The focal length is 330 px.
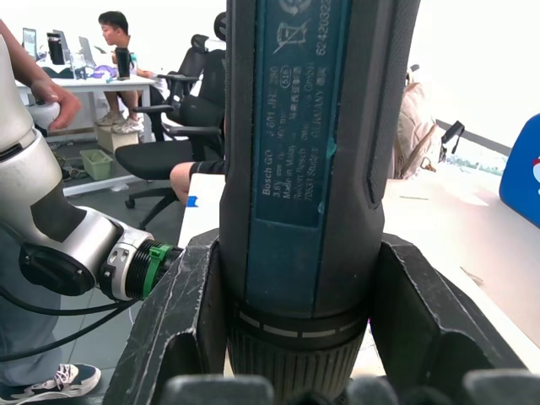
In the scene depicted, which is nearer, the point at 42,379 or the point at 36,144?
the point at 36,144

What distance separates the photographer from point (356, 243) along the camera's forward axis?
0.066 m

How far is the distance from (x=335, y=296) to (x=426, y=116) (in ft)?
3.343

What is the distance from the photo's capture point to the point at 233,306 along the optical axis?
0.075 m

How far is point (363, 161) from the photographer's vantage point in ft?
0.198

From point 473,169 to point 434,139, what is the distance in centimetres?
20.3

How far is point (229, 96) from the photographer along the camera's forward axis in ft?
0.208

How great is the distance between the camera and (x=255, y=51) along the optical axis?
0.058 metres

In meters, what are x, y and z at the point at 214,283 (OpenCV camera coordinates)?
(-0.012, 0.018, 0.069)

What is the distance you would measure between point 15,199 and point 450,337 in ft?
0.979

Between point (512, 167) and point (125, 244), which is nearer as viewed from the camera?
point (125, 244)

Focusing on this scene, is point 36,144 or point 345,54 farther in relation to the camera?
point 36,144

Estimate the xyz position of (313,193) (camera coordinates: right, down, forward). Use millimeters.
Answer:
(7, -1, 61)

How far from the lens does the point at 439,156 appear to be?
41.83 inches

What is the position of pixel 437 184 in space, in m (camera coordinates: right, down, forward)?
(0.373, -0.029, 0.746)

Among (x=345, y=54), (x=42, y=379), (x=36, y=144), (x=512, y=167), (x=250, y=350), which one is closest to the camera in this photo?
(x=345, y=54)

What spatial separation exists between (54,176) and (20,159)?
0.033 m

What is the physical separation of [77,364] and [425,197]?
1.086m

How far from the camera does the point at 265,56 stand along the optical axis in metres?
0.057

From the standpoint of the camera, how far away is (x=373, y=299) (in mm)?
80

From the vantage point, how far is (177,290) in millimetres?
62

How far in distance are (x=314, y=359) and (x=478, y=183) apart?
0.841 metres

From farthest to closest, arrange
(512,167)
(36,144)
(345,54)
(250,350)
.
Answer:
1. (512,167)
2. (36,144)
3. (250,350)
4. (345,54)
